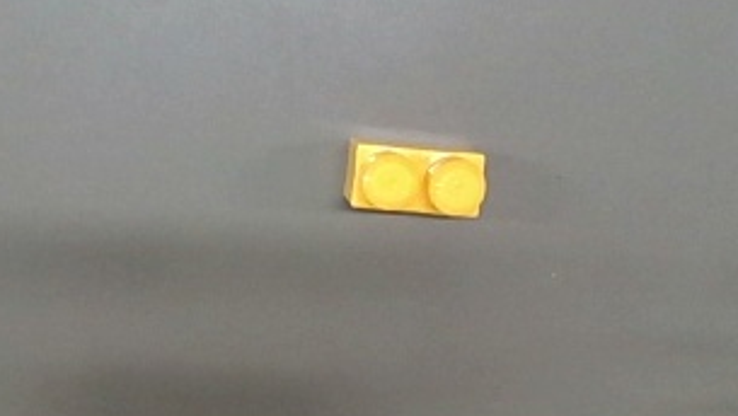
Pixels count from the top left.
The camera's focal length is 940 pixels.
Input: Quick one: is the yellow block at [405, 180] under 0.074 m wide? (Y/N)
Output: Y
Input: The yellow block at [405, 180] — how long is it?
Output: 6.6 cm
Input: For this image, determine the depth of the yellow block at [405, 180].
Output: 44.2 cm
